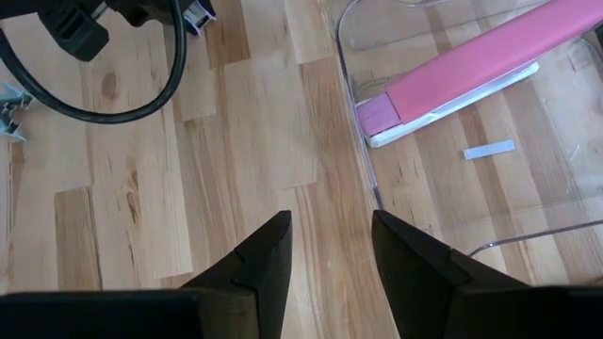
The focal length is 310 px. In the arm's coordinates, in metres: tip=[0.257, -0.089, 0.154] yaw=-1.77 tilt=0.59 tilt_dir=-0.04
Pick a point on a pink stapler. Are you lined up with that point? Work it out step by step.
Pink stapler: at (482, 66)
Spot straight below the gripper: (339, 233)
Gap right in the image ≈ 0.103 m
Gap up in the image ≈ 0.112 m
Image right, in the arm's axes = (cos(yaw), sin(yaw)) = (cos(-1.77), sin(-1.77)) = (-0.198, -0.980)
Image up, in the arm's axes = (-sin(yaw), cos(yaw)) = (0.980, -0.198)
Move = gap right × image right + gap up × image up = 0.103 × (-0.198, -0.980) + 0.112 × (0.980, -0.198) = (0.089, -0.123) m
New position = tip + move = (0.257, -0.089) + (0.089, -0.123) = (0.346, -0.212) m
Distance to move = √(0.089² + (-0.123)²) = 0.152 m
Lined up (within 0.02 m)? 0.152 ≥ 0.02, so no
